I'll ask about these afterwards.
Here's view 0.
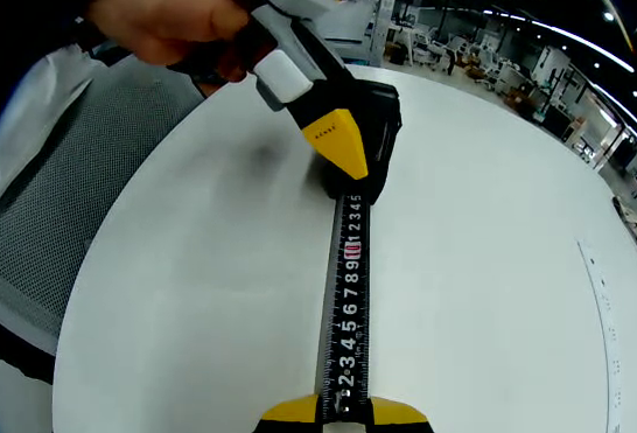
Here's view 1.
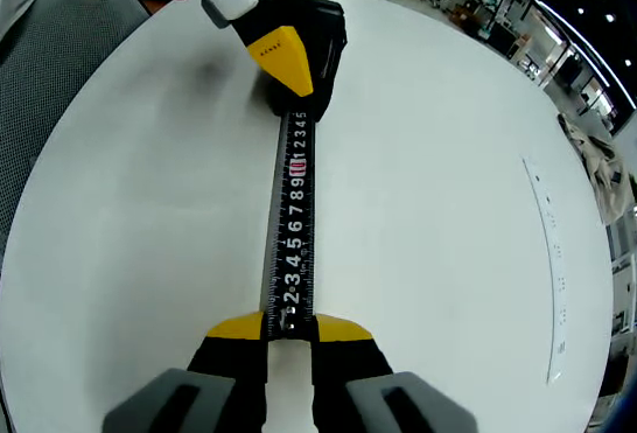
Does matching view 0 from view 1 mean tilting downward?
no
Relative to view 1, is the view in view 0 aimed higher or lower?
higher
